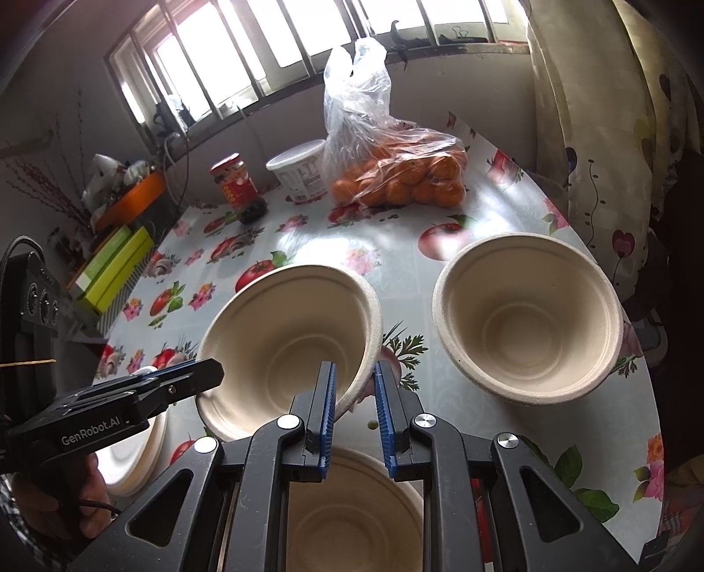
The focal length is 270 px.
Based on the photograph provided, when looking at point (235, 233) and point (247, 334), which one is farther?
point (235, 233)

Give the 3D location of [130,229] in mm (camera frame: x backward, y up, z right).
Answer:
(-584, 208, -654)

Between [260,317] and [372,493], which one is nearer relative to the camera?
[372,493]

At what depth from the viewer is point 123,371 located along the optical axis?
1.071 ft

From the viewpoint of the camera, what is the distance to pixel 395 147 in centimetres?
33.3

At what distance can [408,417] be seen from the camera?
0.082 meters

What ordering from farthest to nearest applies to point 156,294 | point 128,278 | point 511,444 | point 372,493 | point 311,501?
point 128,278
point 156,294
point 311,501
point 372,493
point 511,444

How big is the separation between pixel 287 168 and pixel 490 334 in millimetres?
396

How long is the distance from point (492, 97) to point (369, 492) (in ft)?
2.221

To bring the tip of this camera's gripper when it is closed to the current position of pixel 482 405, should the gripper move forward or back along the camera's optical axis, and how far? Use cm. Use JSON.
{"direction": "forward", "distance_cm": 2.6}

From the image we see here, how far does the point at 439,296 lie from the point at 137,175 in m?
0.857

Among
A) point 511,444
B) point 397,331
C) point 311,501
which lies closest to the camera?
point 511,444

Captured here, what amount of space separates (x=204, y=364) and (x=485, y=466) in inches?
6.01

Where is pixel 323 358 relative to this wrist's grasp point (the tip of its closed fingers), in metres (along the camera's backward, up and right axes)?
(-0.058, -0.005, -0.021)

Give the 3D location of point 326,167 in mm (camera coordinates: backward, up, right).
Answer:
(-367, 195, -37)

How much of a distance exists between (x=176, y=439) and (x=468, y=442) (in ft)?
0.915

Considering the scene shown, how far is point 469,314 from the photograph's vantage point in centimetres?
18.0

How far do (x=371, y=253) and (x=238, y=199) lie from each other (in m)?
0.313

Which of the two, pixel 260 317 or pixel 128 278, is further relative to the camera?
pixel 128 278

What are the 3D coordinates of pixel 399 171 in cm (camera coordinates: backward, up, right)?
(-31.1, 16.1, 6.1)

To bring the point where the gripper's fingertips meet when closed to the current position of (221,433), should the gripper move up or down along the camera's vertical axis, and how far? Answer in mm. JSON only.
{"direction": "down", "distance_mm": 37}

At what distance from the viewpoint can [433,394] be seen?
0.572ft

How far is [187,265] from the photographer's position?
1.563 ft

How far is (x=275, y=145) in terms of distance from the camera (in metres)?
0.577

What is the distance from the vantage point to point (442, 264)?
0.253m

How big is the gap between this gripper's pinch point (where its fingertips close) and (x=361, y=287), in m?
0.052

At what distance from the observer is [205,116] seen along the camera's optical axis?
53.7 cm
